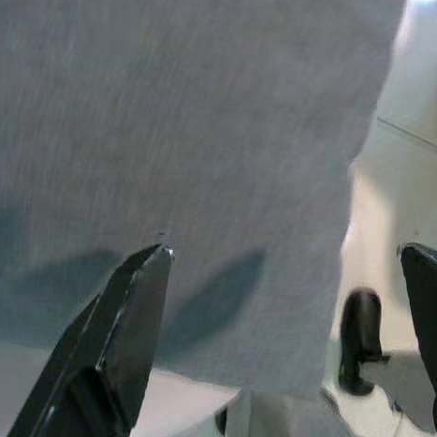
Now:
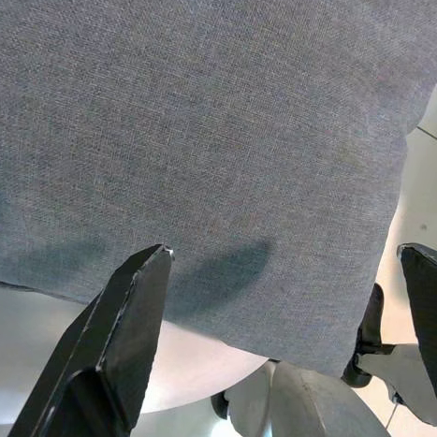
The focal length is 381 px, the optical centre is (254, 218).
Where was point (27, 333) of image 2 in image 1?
out of view
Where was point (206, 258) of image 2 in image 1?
hidden
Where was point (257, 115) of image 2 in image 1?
[185, 162]
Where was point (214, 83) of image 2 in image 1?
[139, 137]
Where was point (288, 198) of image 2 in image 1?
[225, 238]
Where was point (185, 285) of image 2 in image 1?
hidden
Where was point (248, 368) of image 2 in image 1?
[224, 395]
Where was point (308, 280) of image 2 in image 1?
[257, 312]
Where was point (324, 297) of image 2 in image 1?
[277, 326]
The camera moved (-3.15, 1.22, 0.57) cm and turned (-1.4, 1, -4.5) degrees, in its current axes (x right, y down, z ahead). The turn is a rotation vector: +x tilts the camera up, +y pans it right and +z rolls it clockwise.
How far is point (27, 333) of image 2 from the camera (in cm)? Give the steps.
In image 1: out of view, so can't triangulate
Depth by eye ≈ 20.6 cm
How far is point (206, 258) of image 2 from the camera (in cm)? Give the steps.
In image 1: hidden, so can't triangulate
Depth by eye ≈ 16.9 cm
